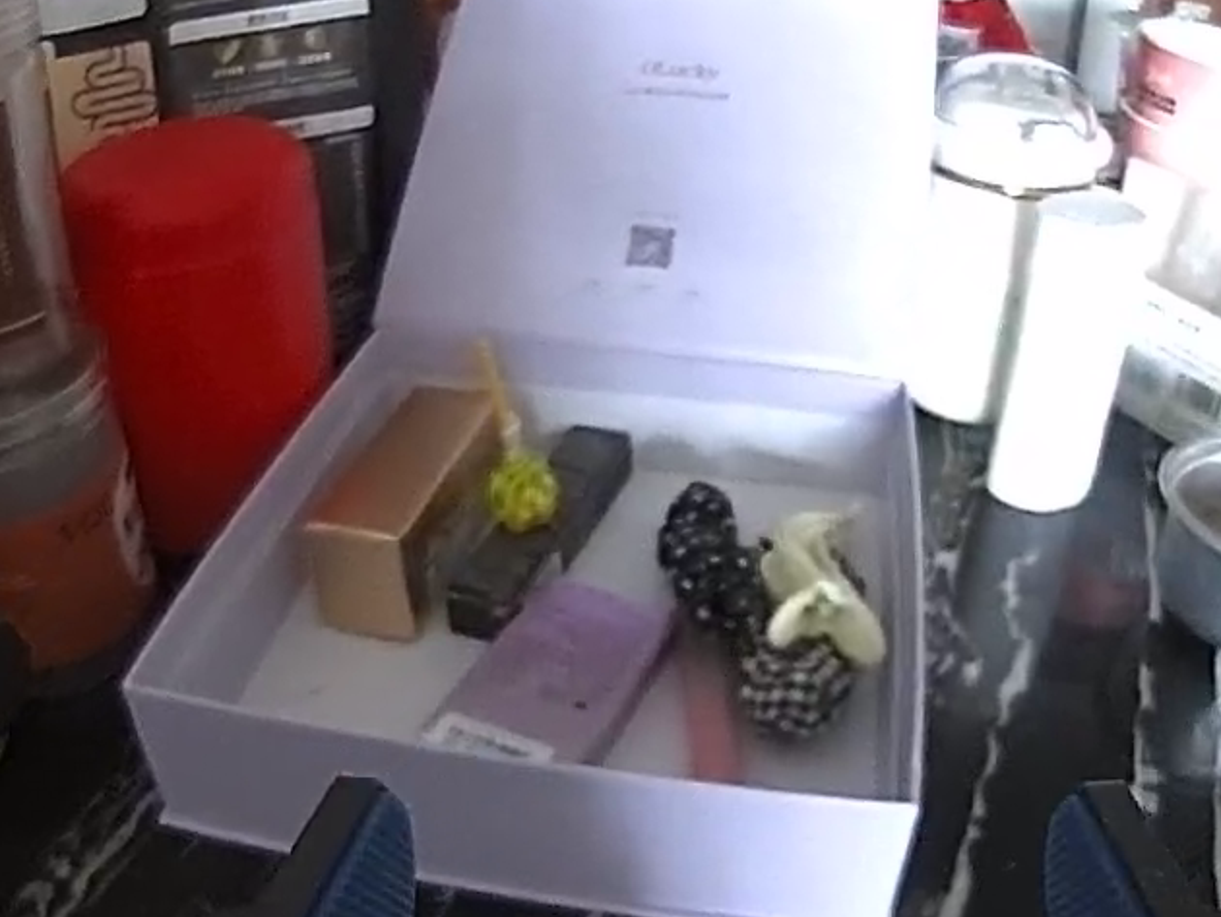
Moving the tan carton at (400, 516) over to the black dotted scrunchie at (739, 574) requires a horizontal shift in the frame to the right.
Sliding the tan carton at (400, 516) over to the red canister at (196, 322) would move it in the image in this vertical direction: up.
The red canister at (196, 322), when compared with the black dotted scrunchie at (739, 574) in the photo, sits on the left.
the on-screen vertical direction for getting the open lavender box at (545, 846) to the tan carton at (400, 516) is up
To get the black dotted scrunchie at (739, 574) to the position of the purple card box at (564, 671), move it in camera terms 6 cm to the left, 3 cm down and 2 cm back.
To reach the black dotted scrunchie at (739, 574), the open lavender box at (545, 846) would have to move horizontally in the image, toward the right.
